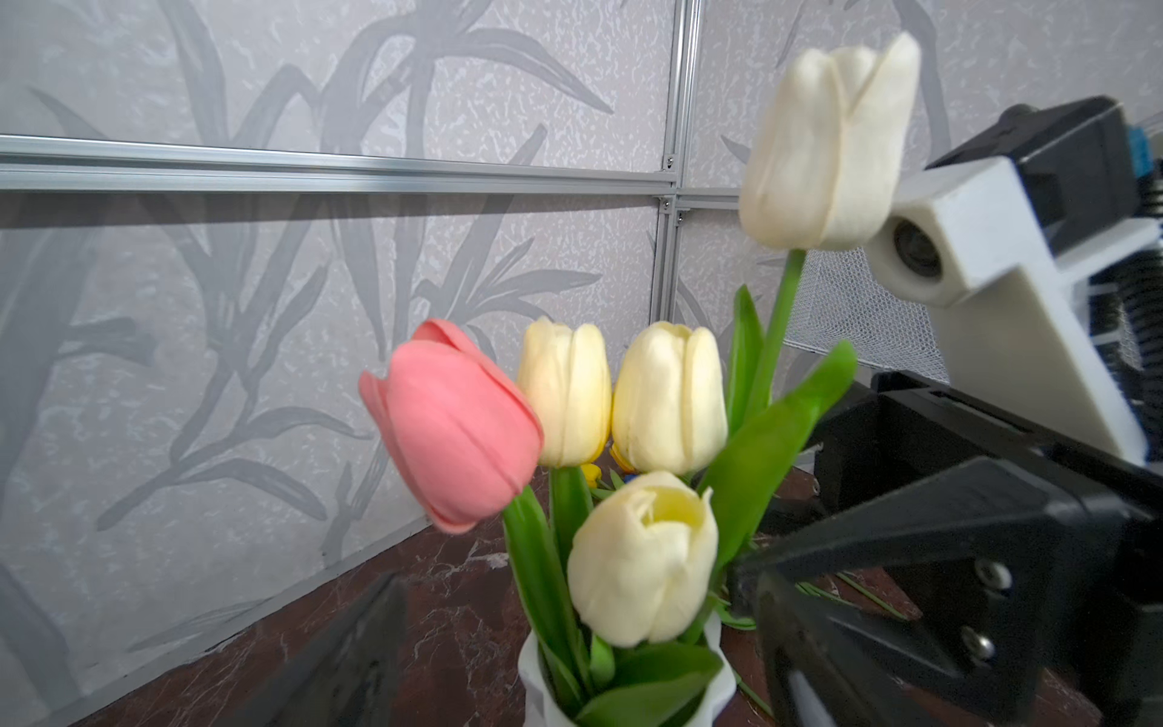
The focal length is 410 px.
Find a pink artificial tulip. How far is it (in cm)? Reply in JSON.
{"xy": [454, 417], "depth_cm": 9.8}
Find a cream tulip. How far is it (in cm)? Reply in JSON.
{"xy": [563, 377], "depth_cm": 11.8}
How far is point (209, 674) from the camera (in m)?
0.36
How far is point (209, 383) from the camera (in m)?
0.37
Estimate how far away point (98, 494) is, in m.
0.33
